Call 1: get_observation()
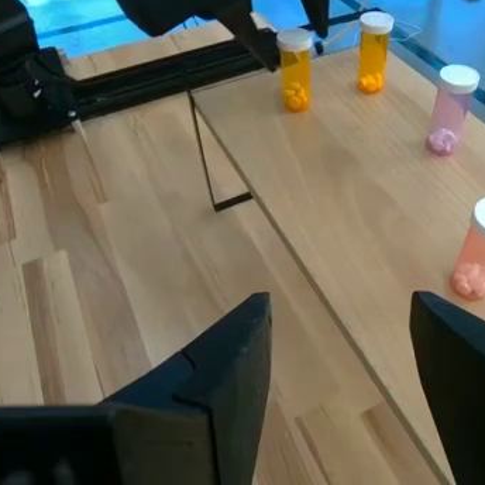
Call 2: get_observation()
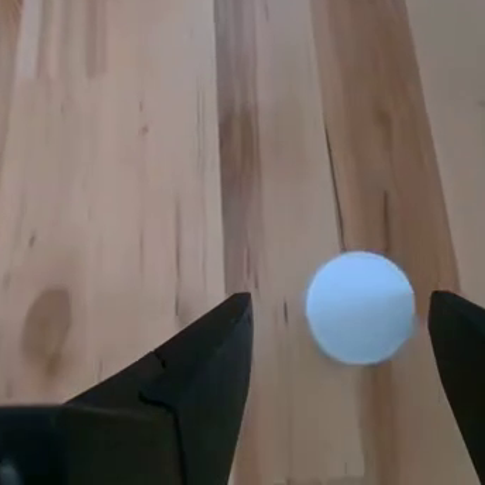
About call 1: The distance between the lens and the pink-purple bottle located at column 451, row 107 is 31.9 cm.
